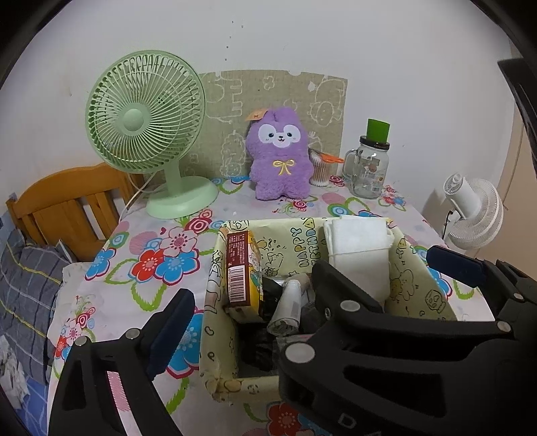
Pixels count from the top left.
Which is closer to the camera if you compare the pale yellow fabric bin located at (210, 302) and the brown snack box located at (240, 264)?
The pale yellow fabric bin.
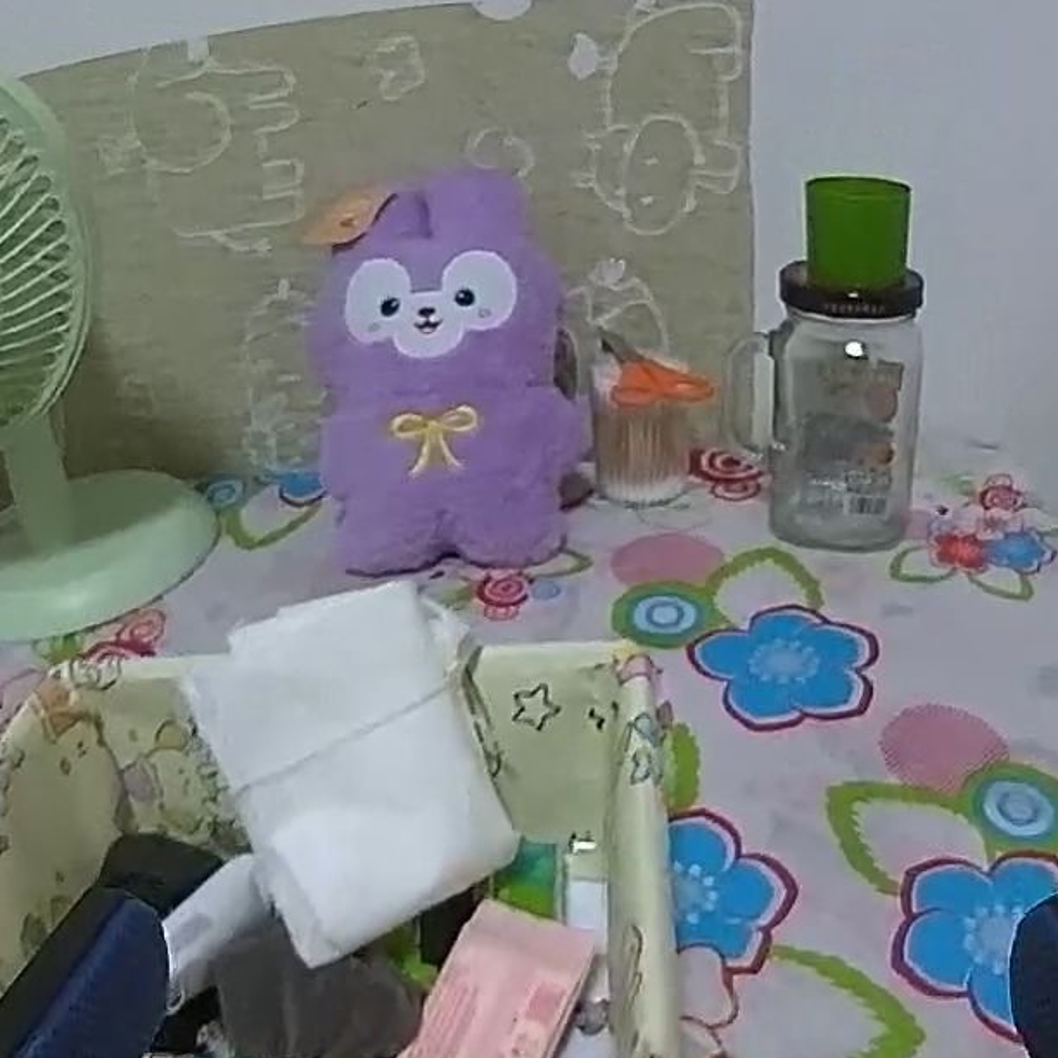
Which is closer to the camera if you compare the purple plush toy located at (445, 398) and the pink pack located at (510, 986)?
The pink pack.
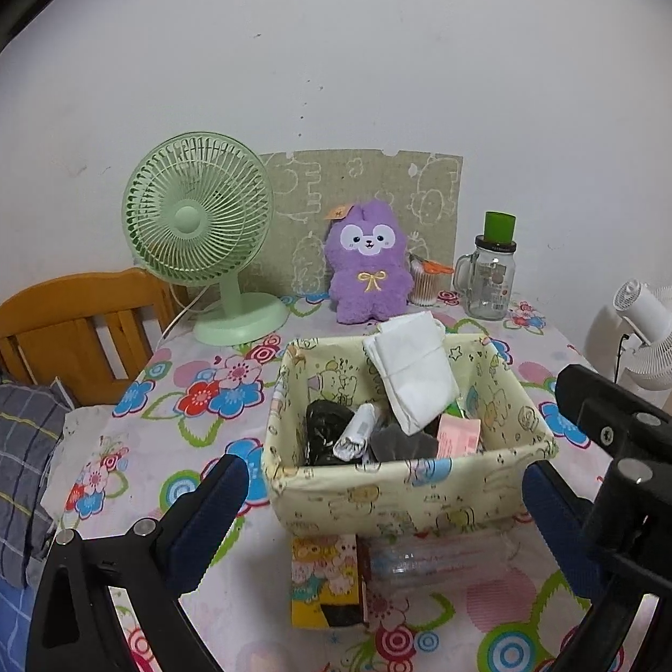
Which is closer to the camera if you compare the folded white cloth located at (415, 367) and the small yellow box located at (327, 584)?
The small yellow box.
